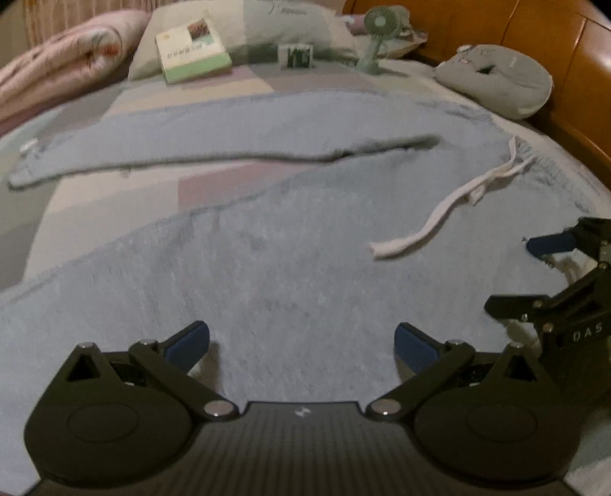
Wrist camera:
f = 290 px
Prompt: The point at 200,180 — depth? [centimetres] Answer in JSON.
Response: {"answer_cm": 28.5}

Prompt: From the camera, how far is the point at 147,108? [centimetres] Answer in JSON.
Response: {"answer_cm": 43.0}

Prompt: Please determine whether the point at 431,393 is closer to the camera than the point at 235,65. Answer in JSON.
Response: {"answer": true}

